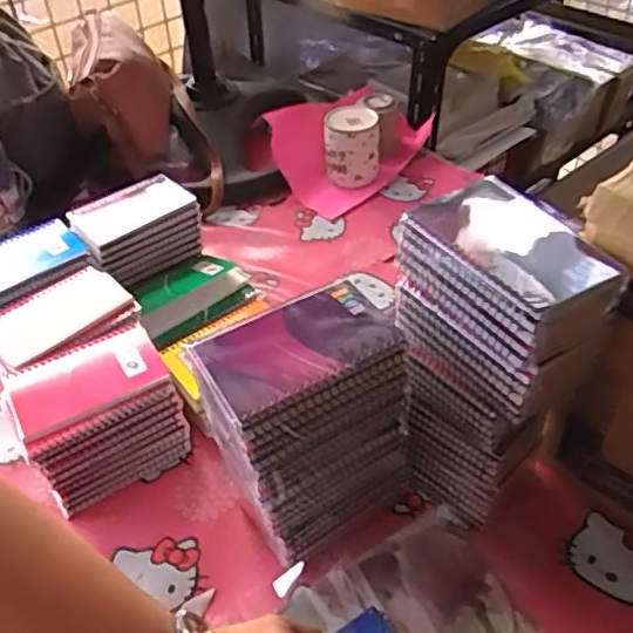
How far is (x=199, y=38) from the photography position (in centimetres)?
102.3

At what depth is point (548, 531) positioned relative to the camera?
1.976 ft

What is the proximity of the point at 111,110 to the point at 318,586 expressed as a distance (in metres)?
0.690

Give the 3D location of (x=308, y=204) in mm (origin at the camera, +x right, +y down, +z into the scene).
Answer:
(-12, -170, 1020)

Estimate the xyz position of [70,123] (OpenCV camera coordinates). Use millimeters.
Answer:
(-354, -278, 971)

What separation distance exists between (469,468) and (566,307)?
0.682 ft

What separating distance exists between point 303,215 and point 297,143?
130 mm

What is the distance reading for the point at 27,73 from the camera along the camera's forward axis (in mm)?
934

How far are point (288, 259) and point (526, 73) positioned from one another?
2.501 ft

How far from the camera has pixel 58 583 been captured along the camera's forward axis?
0.373m

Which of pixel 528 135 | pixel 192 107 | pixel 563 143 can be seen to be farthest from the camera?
pixel 563 143

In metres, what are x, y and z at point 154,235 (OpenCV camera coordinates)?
(-0.190, -0.095, 0.789)

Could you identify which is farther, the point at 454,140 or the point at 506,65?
the point at 506,65

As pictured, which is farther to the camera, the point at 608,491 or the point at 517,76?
the point at 517,76

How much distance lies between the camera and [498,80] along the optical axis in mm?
1309

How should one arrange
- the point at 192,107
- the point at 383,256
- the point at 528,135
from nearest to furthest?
the point at 383,256, the point at 192,107, the point at 528,135

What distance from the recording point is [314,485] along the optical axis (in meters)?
0.523

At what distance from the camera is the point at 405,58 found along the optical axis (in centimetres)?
147.2

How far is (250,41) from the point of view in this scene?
4.282 feet

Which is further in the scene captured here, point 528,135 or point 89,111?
point 528,135

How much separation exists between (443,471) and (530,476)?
9.7 cm

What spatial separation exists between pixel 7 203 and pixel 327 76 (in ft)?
2.388

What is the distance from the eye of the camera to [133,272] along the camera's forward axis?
0.800 metres
